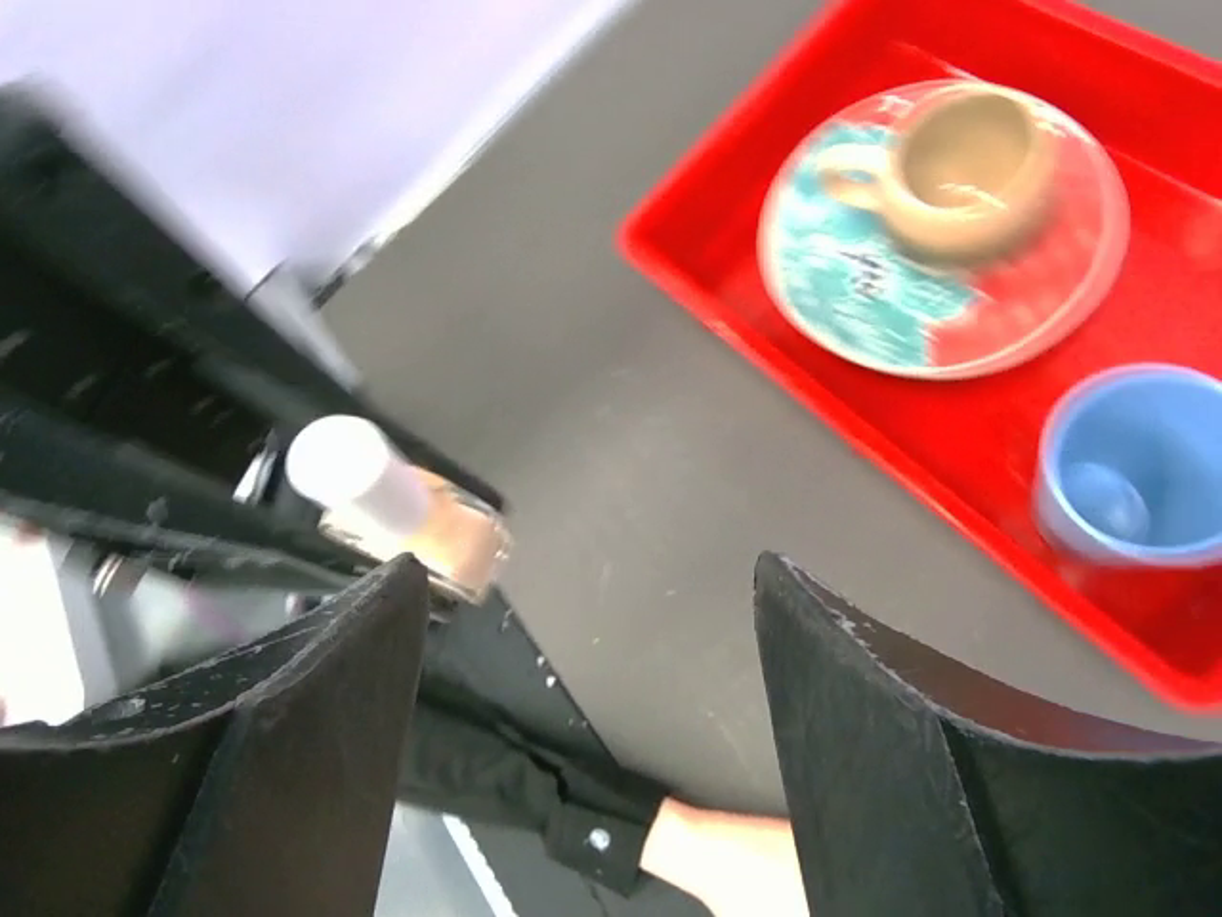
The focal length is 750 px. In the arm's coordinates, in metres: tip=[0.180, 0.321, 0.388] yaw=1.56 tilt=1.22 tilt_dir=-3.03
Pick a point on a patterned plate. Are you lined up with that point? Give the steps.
Patterned plate: pixel (892, 316)
Spot straight below the gripper: (791, 672)
Gap right in the picture ~ 0.089 m
Gap up in the picture ~ 0.229 m
Picture right, in the arm's axes = (cos(yaw), sin(yaw)) = (cos(1.56), sin(1.56)) = (0.011, 1.000)
Picture up, in the arm's axes = (-sin(yaw), cos(yaw)) = (-1.000, 0.011)
Move = gap right * picture right + gap up * picture up = 0.089 * (0.011, 1.000) + 0.229 * (-1.000, 0.011) = (-0.228, 0.092) m
Target = tip + move = (0.180, 0.321) + (-0.228, 0.092) = (-0.048, 0.413) m
Length of the move = sqrt((-0.228)**2 + 0.092**2) = 0.246 m
Lined up (within 0.02 m)? 0.246 >= 0.02, so no
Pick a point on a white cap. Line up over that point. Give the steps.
White cap: pixel (346, 467)
Spot straight below the gripper: (791, 672)
Gap right in the picture ~ -0.035 m
Gap up in the picture ~ 0.015 m
Picture right, in the arm's axes = (cos(yaw), sin(yaw)) = (cos(1.56), sin(1.56)) = (0.011, 1.000)
Picture up, in the arm's axes = (-sin(yaw), cos(yaw)) = (-1.000, 0.011)
Move = gap right * picture right + gap up * picture up = -0.035 * (0.011, 1.000) + 0.015 * (-1.000, 0.011) = (-0.015, -0.035) m
Target = tip + move = (0.180, 0.321) + (-0.015, -0.035) = (0.165, 0.286) m
Length of the move = sqrt((-0.015)**2 + (-0.035)**2) = 0.038 m
Lined up before moving (within 0.02 m)? 0.038 >= 0.02, so no
